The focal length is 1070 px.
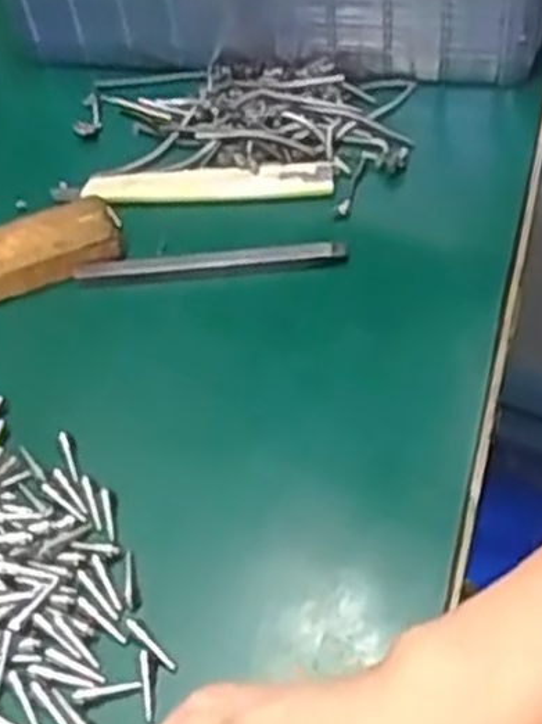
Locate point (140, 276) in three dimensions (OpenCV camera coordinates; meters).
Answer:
(-0.060, -0.039, 0.491)

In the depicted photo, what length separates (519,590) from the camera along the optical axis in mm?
328

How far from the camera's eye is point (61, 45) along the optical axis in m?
0.575

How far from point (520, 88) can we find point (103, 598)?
33.0cm

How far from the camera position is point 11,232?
49.5 cm

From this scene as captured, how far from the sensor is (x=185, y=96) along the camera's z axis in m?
0.567

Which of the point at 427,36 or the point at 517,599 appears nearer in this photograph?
the point at 517,599

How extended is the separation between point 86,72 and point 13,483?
0.865 feet

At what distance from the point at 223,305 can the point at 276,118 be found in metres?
0.114

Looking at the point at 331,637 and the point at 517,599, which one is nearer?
the point at 517,599

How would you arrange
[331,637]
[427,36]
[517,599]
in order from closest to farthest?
[517,599]
[331,637]
[427,36]

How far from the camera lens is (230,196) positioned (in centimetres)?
51.8

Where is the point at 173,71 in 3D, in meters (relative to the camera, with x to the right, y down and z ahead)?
(-0.053, -0.156, 0.575)

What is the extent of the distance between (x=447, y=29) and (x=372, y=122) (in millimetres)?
56

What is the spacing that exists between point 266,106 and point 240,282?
0.353ft

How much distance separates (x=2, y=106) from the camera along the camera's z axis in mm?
727

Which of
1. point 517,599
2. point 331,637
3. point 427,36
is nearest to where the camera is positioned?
point 517,599

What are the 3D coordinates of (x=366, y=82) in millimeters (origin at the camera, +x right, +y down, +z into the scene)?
(48, -143, 558)

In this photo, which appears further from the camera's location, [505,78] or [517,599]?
[505,78]

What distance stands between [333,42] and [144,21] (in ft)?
0.321

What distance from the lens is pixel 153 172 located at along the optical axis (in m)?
0.527

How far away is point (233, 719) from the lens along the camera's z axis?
1.011 feet

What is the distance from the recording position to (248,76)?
56.6cm
